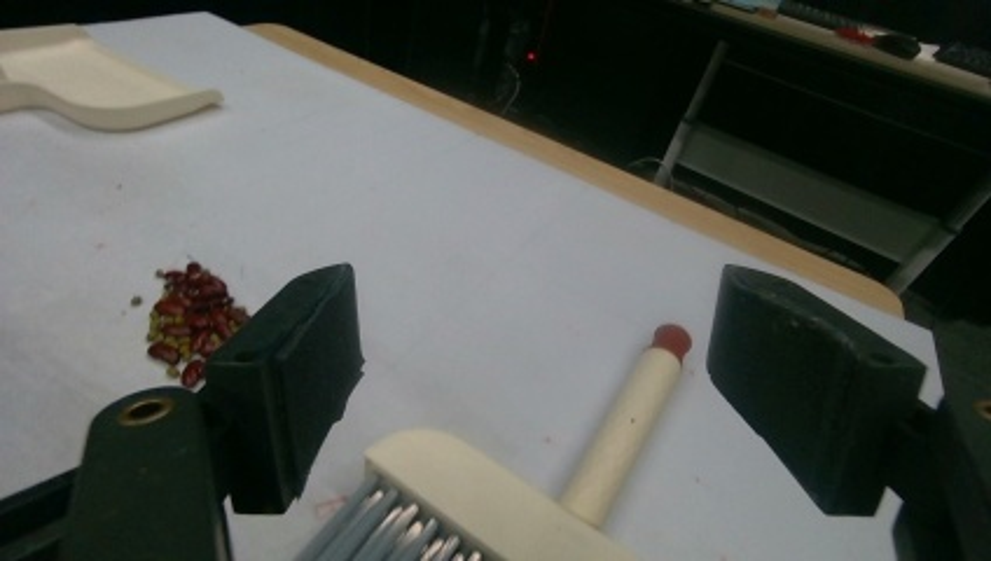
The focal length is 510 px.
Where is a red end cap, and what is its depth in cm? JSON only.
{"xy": [671, 340], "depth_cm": 28.0}
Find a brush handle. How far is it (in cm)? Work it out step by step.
Position in the image: (597, 480)
Edge pixels: (603, 424), (642, 444)
Size in the image = sqrt((642 - 603)**2 + (444 - 424)**2) = 44 px
Physical size ~ 2.0 cm
Depth = focal length * physical size / size in the image = 510 * 2.0 / 44 = 23.2 cm
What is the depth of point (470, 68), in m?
1.770
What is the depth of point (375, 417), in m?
0.234
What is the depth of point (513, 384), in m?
0.266
